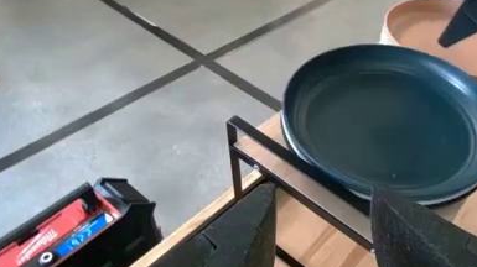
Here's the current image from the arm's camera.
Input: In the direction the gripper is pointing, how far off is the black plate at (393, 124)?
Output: Roughly 26.5 centimeters.
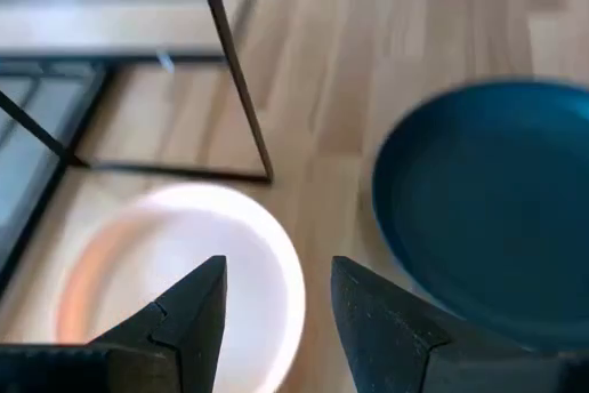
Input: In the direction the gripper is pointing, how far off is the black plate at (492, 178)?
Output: Roughly 16.5 centimeters.
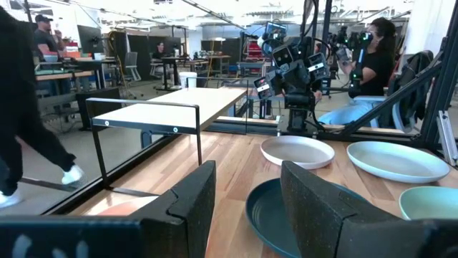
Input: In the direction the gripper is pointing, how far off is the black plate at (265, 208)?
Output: Roughly 22.1 centimeters.
